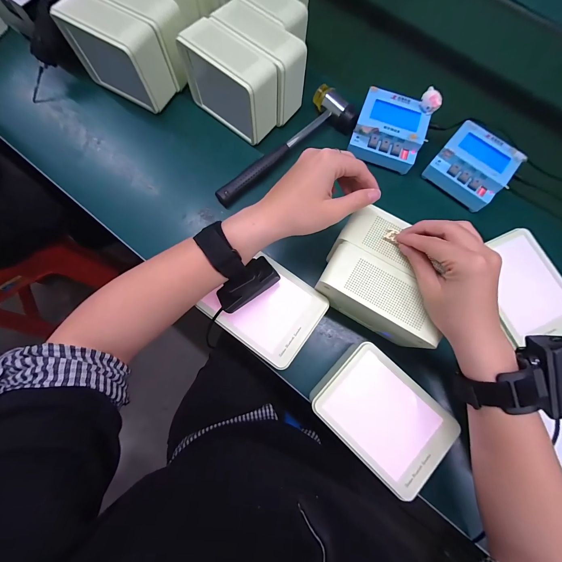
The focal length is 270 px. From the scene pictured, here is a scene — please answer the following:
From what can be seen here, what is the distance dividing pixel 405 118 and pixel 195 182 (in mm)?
389

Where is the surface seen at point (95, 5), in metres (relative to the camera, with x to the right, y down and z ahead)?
(-0.256, -0.381, 0.370)

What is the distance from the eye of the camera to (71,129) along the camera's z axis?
1.474ft

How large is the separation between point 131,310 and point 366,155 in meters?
0.389

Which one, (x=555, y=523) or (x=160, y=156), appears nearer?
(x=555, y=523)

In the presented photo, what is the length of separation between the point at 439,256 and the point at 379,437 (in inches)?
8.15

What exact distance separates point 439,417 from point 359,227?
0.228 metres

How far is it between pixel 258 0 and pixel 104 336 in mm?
481

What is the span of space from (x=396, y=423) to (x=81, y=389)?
30.7 cm

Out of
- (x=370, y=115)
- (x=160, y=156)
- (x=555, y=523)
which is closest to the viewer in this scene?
(x=555, y=523)

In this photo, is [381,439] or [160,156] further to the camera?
[160,156]

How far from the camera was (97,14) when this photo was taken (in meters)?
0.367

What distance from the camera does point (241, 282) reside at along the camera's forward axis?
27.4 cm

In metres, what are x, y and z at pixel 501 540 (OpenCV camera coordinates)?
(0.196, 0.231, 0.238)

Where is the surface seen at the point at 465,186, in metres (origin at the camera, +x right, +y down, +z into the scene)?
(0.271, -0.138, 0.392)

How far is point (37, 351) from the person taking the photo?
0.208 metres

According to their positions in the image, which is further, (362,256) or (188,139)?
(188,139)

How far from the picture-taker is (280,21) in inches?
14.52

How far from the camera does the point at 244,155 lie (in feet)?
1.767

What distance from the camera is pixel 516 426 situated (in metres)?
0.225

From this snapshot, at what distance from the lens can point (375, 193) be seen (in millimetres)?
269

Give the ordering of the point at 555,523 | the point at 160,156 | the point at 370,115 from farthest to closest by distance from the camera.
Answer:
the point at 160,156
the point at 370,115
the point at 555,523

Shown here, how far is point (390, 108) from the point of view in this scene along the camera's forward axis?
0.405 m
